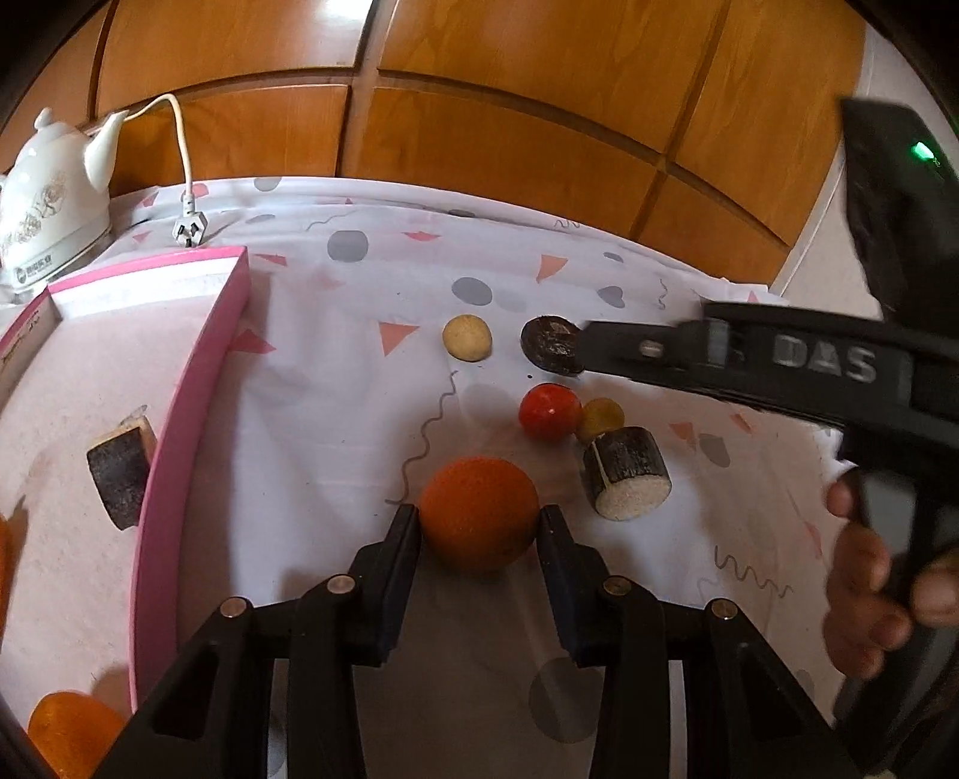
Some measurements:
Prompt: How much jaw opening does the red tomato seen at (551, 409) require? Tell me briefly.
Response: Maybe 29 mm.

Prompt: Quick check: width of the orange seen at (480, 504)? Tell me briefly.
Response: Somewhere near 36 mm.

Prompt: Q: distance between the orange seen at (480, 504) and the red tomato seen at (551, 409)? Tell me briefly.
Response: Around 70 mm, point to point.

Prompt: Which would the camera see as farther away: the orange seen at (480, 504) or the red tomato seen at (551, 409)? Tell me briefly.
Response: Probably the red tomato.

